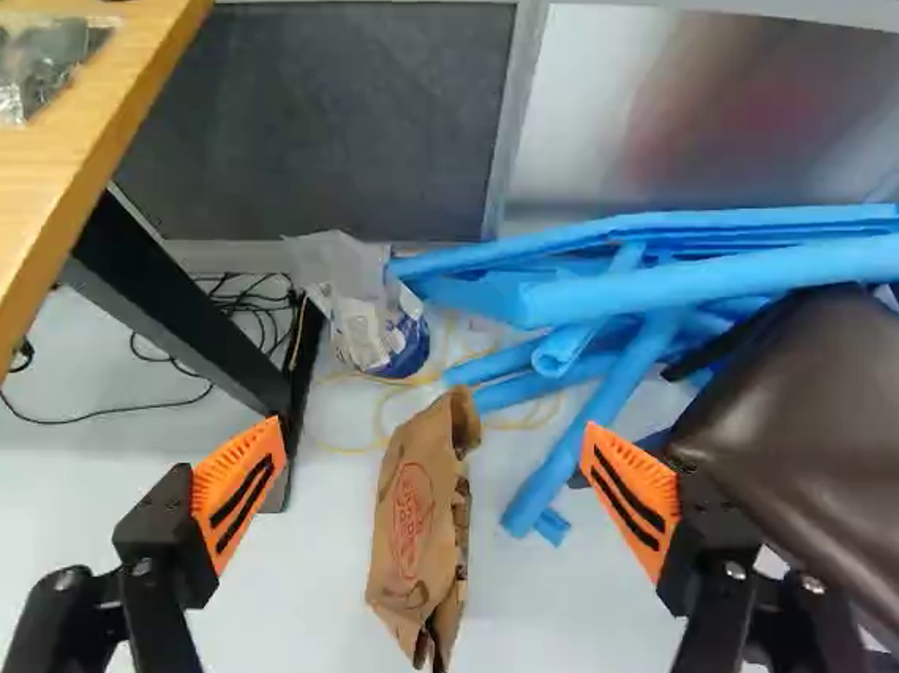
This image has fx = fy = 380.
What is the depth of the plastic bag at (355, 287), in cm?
82.7
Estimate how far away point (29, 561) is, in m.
0.767
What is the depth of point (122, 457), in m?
0.860
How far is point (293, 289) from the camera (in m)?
1.047
